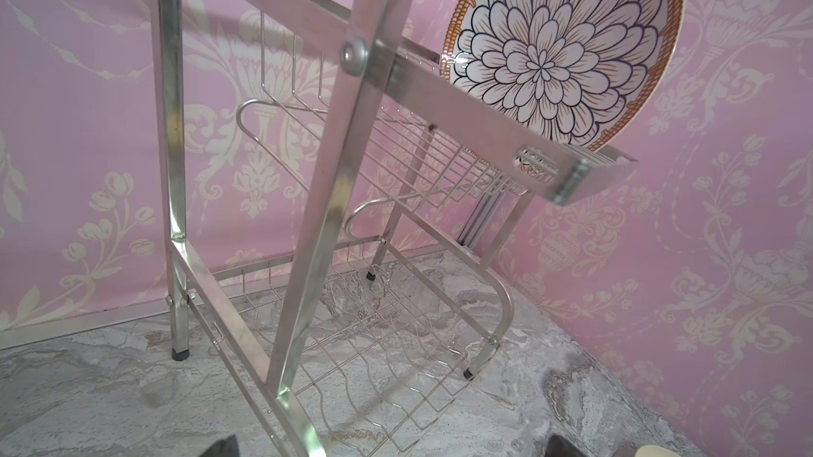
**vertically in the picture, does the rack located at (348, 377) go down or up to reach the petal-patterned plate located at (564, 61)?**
Up.

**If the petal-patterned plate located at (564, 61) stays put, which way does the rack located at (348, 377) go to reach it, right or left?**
Right.

